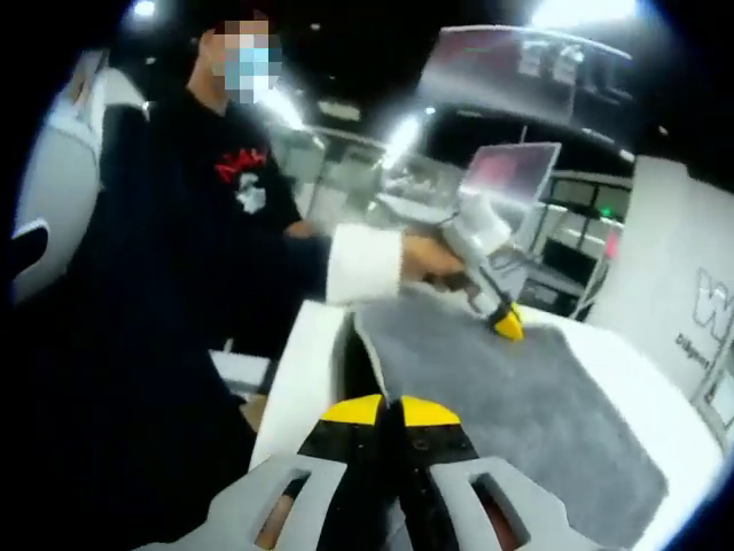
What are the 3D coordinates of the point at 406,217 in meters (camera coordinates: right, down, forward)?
(0.037, -0.104, 0.361)

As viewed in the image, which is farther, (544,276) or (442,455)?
(544,276)

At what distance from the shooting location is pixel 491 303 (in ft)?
0.94

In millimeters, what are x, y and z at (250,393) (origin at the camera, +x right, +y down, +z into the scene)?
(-164, 133, 249)

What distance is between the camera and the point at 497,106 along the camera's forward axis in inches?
16.27

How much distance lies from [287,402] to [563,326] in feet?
2.15

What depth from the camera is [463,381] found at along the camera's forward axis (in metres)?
0.19

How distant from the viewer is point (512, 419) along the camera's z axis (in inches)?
6.23

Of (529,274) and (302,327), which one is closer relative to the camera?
(302,327)

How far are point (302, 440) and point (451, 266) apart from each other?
0.24 meters

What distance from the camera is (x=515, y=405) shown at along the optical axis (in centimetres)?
17.3

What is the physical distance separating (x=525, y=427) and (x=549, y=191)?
15.011 ft

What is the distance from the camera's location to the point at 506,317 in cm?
28.0

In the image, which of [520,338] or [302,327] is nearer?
[302,327]

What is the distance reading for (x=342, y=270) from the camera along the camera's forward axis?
273mm

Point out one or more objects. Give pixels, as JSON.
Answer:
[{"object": "person", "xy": [177, 253]}]

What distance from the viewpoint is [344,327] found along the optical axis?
24.5 cm

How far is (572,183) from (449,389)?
4.36 m
